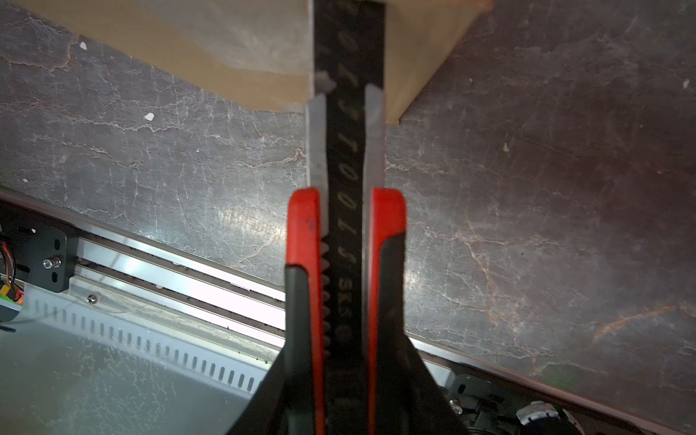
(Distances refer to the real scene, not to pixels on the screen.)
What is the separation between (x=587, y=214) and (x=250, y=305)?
327mm

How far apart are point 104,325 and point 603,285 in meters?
0.51

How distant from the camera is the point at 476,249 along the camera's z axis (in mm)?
229

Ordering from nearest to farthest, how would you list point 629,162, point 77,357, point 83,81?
point 629,162
point 83,81
point 77,357

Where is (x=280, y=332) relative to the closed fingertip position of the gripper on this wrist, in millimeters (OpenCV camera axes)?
(-68, 72, 171)

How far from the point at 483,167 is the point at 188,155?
10.70 inches

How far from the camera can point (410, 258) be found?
0.23m

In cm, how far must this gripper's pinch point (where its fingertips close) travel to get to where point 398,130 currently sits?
17.5

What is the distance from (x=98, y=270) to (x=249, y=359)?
0.19 metres

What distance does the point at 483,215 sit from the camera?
22.3 centimetres

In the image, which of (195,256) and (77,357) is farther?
(77,357)

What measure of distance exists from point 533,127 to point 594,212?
0.298 feet

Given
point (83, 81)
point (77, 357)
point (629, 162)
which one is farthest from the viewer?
point (77, 357)

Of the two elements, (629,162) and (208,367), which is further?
(208,367)

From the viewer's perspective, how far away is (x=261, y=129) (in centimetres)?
22.4

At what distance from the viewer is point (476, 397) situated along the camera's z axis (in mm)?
255

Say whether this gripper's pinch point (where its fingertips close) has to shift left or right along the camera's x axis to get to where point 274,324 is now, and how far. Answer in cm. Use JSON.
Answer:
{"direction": "left", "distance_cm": 7.1}

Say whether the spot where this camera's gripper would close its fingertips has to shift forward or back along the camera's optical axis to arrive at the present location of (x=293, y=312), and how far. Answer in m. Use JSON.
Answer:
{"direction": "back", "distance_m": 0.036}

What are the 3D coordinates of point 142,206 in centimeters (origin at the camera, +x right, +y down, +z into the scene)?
(-20.2, -0.4, 24.6)

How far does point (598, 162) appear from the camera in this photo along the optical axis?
20.8 cm

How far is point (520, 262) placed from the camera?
0.747 feet

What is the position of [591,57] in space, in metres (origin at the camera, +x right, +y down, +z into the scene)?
(0.198, -0.115, 0.195)

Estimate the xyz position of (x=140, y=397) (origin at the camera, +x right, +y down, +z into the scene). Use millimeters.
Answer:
(-235, 202, 283)

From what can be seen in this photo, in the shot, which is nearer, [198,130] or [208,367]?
[198,130]

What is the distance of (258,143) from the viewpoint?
0.23 m

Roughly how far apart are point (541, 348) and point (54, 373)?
0.54 metres

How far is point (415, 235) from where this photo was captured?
23.1 cm
